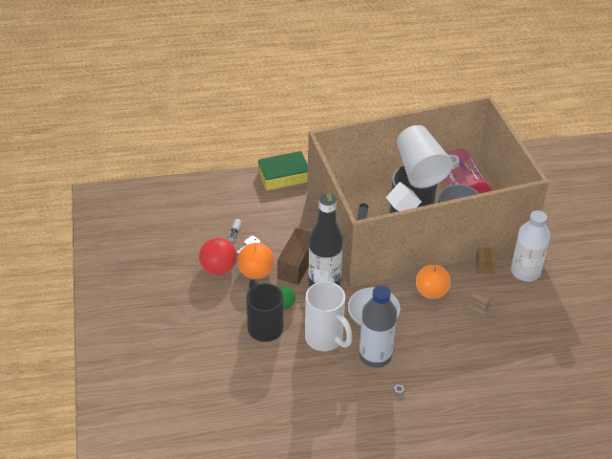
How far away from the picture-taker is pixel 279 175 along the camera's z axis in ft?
7.313

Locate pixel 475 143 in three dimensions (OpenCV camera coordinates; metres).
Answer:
(0.349, -0.176, 2.277)

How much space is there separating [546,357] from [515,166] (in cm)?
38.9

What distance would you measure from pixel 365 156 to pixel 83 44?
5.673 feet

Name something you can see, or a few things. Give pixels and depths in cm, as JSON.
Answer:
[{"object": "block", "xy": [403, 198], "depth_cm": 204.0}, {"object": "mug", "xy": [264, 311], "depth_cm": 191.9}]

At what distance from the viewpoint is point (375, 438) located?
6.048 ft

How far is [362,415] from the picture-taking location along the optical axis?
73.81 inches

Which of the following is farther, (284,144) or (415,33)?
(415,33)

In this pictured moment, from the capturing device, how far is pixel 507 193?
2018 millimetres

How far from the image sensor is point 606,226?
219.2 cm

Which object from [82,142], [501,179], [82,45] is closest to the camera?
[501,179]

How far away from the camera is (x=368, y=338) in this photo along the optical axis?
189.5 centimetres

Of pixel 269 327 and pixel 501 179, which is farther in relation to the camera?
pixel 501 179

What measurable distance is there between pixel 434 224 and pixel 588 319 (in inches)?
13.09

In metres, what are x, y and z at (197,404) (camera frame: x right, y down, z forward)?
(-0.185, 0.298, 1.885)

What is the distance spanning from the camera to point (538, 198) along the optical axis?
2.056m

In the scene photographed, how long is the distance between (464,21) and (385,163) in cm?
166.6

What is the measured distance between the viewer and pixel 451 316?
202.8cm
